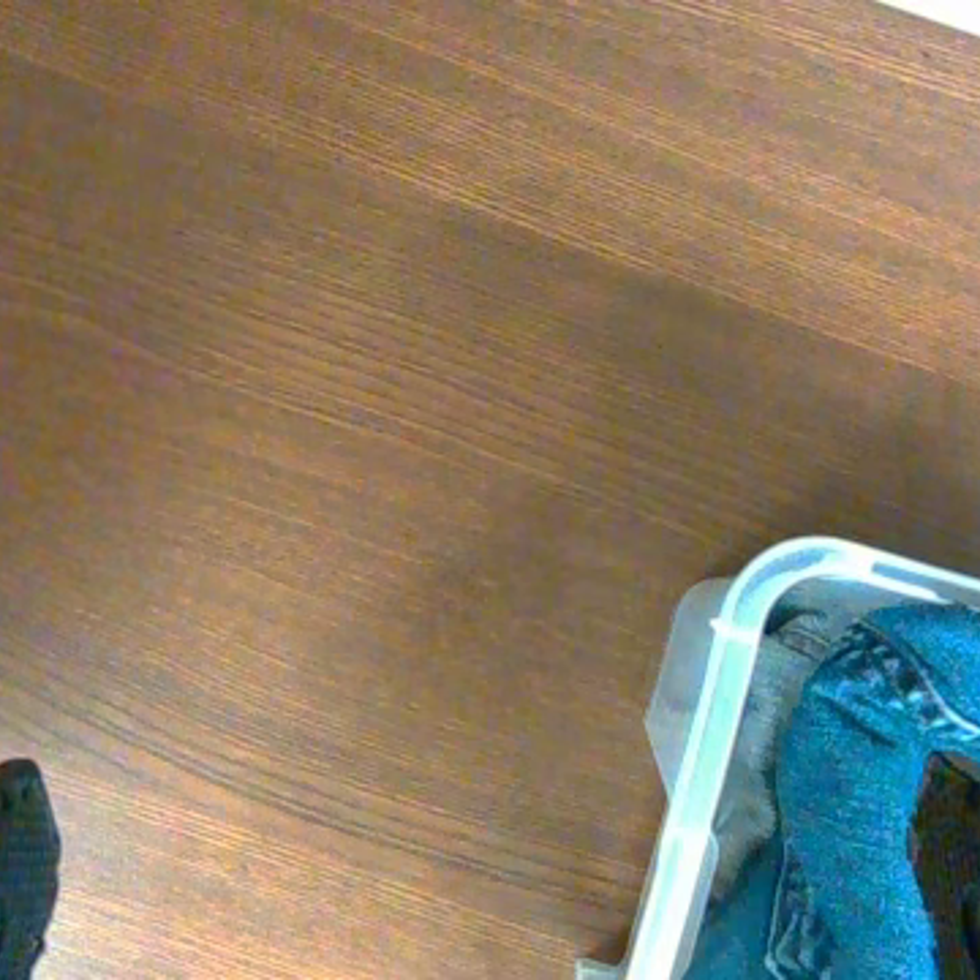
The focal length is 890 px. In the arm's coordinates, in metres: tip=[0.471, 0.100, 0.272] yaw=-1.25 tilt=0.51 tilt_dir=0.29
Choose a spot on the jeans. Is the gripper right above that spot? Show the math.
Jeans: pixel (943, 679)
Where the gripper would land: (475, 604)
Offset right in the picture ~ 0.129 m
Offset up in the picture ~ -0.009 m
Picture right, in the arm's axes = (cos(yaw), sin(yaw)) = (cos(-1.25), sin(-1.25)) = (0.315, -0.949)
Picture up, in the arm's axes = (-sin(yaw), cos(yaw)) = (0.949, 0.315)
Move = offset right * picture right + offset up * picture up = 0.129 * (0.315, -0.949) + (-0.009) * (0.949, 0.315) = (0.032, -0.125) m
Goal = tip + move = (0.471, 0.100) + (0.032, -0.125) = (0.503, -0.025) m
Length of the move = sqrt(0.032**2 + (-0.125)**2) = 0.129 m
Lined up (within 0.02 m)? 0.129 >= 0.02, so no
